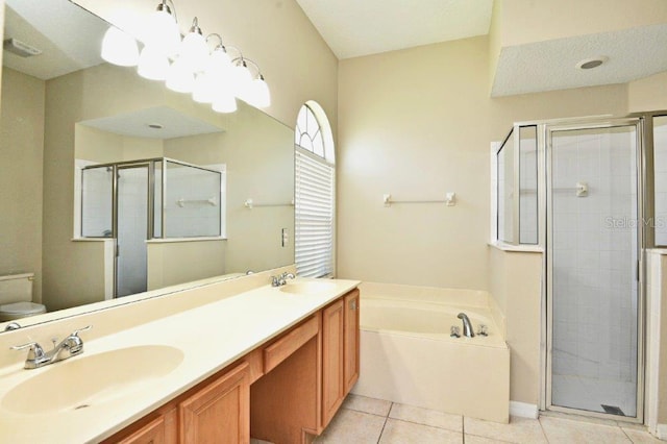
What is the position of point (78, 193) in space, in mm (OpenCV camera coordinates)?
(-844, -95, 1079)

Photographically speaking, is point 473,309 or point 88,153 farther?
point 473,309

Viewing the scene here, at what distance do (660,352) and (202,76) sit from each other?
2996mm

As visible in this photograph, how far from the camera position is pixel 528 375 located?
2100mm

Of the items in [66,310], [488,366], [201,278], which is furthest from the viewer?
[488,366]

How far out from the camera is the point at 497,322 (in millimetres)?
2412

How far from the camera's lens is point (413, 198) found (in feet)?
10.4

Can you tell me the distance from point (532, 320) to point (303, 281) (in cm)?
151

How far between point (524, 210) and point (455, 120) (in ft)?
3.84

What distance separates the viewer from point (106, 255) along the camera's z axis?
1182 millimetres

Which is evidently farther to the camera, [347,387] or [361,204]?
[361,204]

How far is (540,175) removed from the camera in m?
2.23

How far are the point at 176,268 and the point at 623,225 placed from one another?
272 cm

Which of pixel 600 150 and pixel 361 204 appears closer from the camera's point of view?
pixel 600 150

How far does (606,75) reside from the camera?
245cm

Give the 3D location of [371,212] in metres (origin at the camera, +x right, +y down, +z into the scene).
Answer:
(0.39, -0.10, 3.31)

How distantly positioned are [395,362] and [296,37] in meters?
2.56

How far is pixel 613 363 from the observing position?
222 cm

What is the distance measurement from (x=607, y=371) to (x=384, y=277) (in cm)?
177

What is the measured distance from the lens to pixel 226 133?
1.78 meters

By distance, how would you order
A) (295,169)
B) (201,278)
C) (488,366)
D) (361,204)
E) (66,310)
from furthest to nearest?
(361,204), (295,169), (488,366), (201,278), (66,310)

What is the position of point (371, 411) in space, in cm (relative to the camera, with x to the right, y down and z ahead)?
(25, 124, 214)

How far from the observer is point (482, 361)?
81.0 inches
